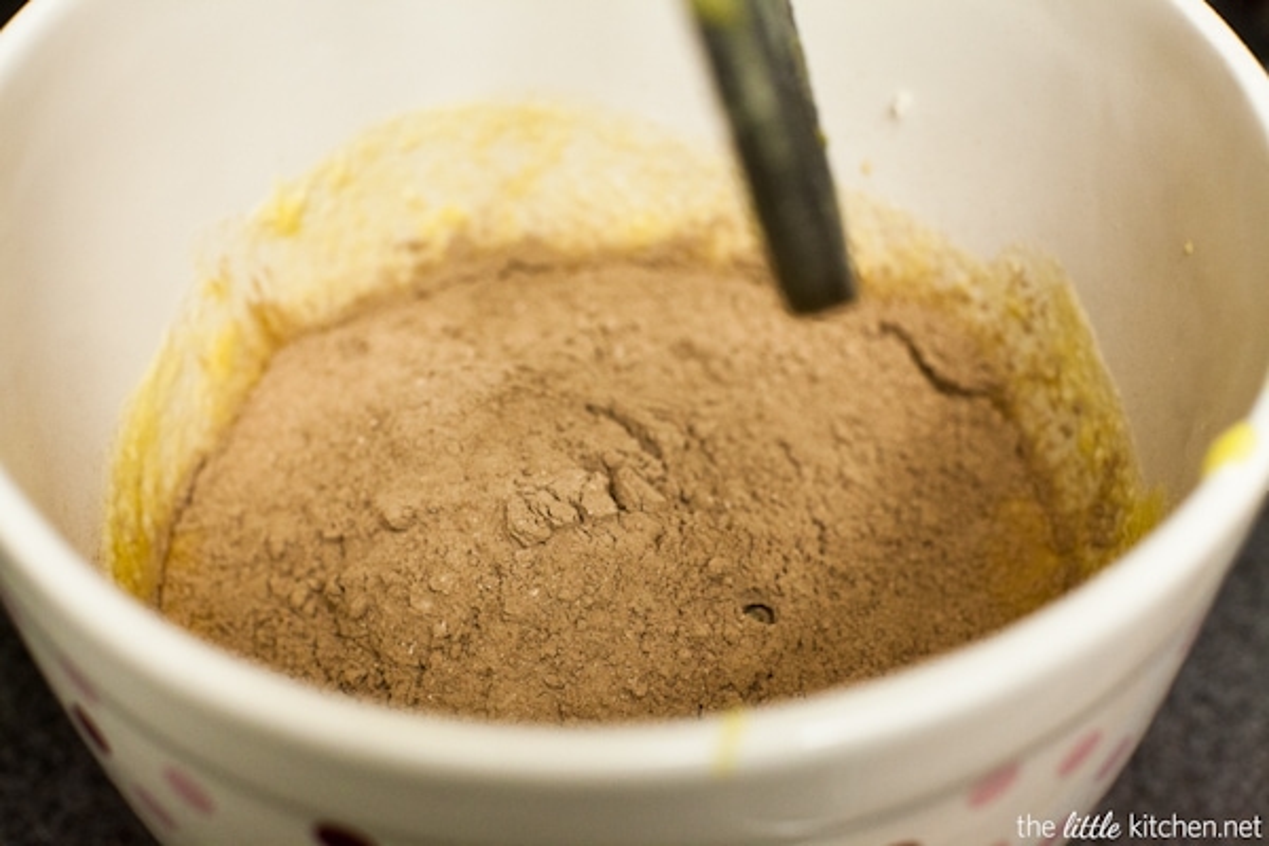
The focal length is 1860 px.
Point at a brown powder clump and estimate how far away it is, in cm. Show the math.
Location: (610, 495)
Opposite edges: (178, 515), (1035, 483)
Apparent size = √((1035 − 178)² + (515 − 483)²) = 858 px
Real size ≈ 15.0 cm
Distance = focal length × real size / apparent size = 1860 × 15.0 / 858 = 32.5 cm
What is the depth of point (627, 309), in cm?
36.6
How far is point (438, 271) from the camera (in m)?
0.38
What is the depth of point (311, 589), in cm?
31.2
